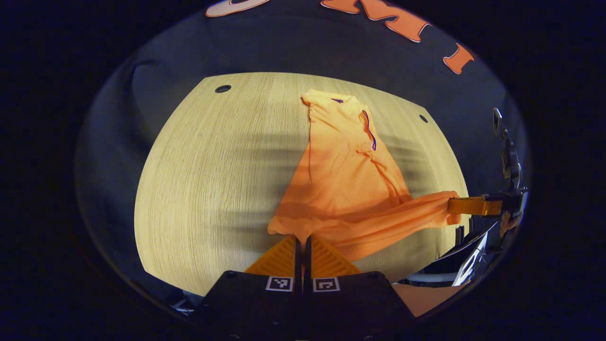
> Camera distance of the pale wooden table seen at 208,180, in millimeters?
250
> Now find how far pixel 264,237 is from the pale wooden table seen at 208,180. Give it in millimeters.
162
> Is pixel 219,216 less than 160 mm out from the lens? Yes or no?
no
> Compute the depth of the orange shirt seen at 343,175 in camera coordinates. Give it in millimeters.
288
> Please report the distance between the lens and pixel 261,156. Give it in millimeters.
291
